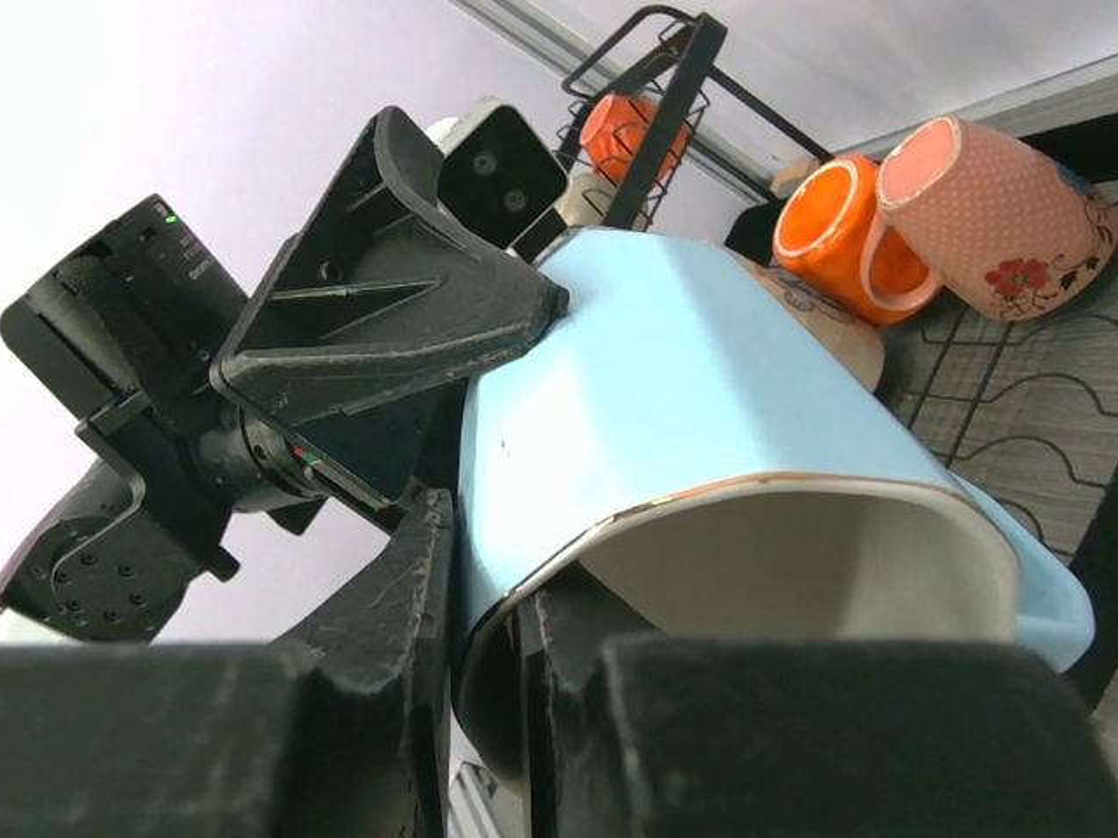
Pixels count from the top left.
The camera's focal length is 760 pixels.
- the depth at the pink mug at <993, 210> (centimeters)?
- Somewhere near 37.6 centimeters.
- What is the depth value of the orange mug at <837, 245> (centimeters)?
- 46.4 centimeters or so.
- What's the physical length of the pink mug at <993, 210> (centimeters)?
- Estimated 12.0 centimeters.
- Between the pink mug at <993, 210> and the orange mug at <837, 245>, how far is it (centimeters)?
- Around 9.7 centimeters.
